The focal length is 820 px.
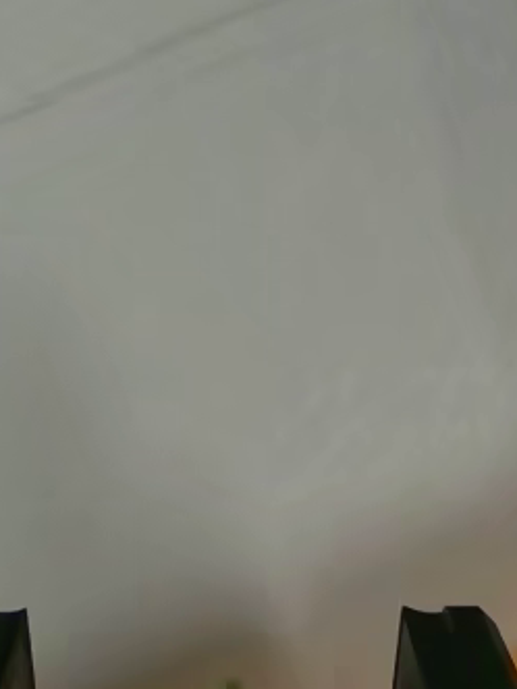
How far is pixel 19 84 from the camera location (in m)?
0.189

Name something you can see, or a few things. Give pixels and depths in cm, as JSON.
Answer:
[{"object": "bare table", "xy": [152, 191], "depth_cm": 20.7}]

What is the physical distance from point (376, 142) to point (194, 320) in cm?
6.9

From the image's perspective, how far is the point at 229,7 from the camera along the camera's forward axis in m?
0.195

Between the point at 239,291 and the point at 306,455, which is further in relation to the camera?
the point at 306,455

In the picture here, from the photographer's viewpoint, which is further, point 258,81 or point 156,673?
point 156,673

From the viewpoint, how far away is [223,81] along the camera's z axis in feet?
0.660

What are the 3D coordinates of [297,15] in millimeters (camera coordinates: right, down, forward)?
(10, -84, 200)

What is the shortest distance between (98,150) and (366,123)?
0.072 meters

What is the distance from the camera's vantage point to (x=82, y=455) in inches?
9.03

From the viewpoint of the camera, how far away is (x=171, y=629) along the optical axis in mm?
256

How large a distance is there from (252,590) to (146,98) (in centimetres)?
14.9

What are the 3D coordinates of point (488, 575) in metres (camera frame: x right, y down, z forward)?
(0.075, 0.074, 0.282)

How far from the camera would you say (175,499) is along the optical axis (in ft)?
0.791

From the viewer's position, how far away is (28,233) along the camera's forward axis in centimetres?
20.3

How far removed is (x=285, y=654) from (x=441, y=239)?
0.139 m

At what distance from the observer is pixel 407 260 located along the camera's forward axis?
0.233 metres

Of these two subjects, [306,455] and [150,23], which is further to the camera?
[306,455]
